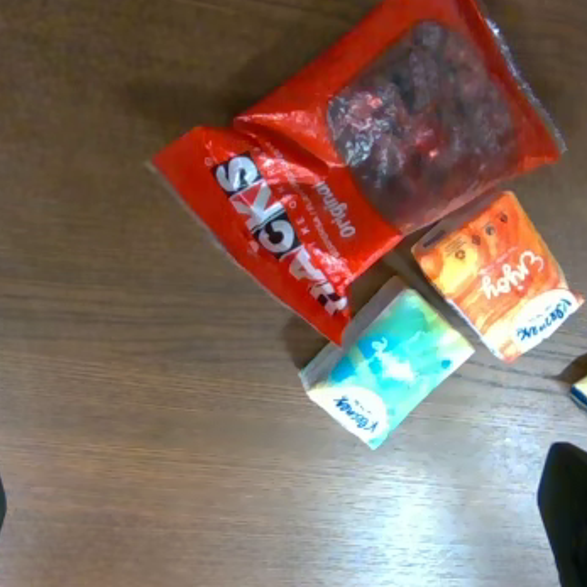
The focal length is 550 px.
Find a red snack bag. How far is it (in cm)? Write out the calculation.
Location: (403, 124)
Edge pixels: (235, 259), (498, 37)
Size in the image = sqrt((498 - 235)^2 + (259 - 37)^2) = 344 px
Physical size ≈ 15.0 cm
Distance = focal length * physical size / size in the image = 550 * 15.0 / 344 = 24.0 cm
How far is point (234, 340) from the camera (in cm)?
28.8
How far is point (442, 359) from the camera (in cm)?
27.3
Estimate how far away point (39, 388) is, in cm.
28.4
